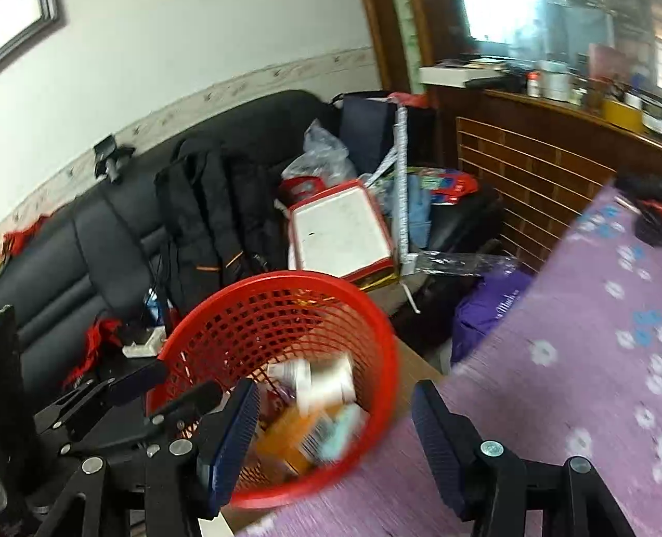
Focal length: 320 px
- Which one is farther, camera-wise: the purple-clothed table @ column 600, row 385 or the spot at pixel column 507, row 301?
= spot at pixel column 507, row 301
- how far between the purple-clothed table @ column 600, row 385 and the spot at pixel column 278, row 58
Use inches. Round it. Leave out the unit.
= 55
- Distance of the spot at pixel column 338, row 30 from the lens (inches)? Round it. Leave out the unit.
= 45
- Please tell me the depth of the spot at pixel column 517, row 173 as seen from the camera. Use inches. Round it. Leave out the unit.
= 31
